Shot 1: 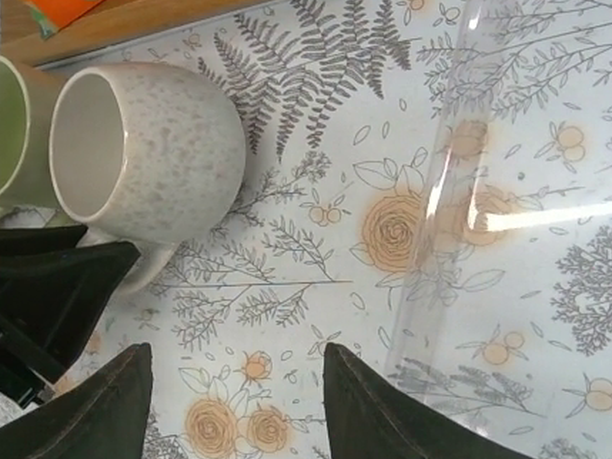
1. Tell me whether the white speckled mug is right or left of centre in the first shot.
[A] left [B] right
A
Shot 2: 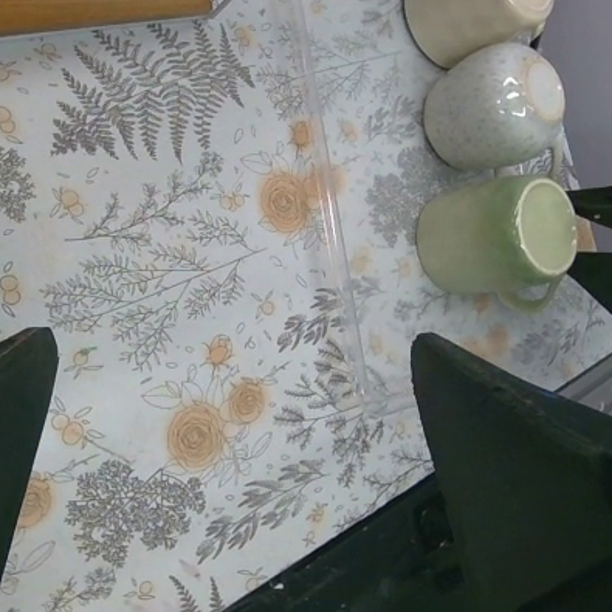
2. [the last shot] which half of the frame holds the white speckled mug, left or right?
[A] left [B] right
B
